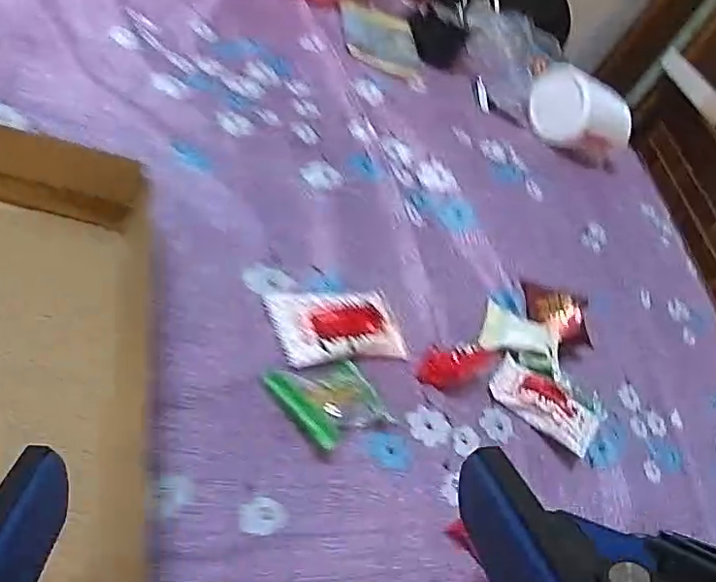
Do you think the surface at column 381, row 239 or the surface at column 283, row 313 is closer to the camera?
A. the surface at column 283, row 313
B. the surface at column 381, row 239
A
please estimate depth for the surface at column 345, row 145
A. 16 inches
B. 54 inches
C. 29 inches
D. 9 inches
A
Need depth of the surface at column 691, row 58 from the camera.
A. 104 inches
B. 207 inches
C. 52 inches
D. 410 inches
C
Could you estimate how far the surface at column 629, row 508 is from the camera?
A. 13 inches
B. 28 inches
A
